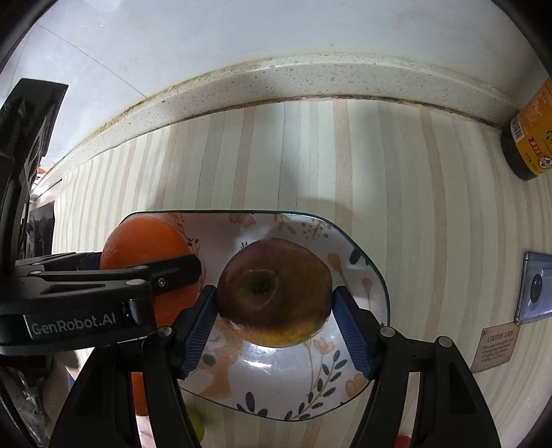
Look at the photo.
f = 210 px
Question: If I want a cropped picture showing the dark red-brown apple without the orange at (145, 241), should I cut from the left or right side?
[a] left
[b] right
Answer: [a] left

Question: If a plate must go to the left of both the orange at (145, 241) and the dark red-brown apple in the image, which one must it go beside, the orange at (145, 241) or the dark red-brown apple?
[a] the dark red-brown apple
[b] the orange
Answer: [b] the orange

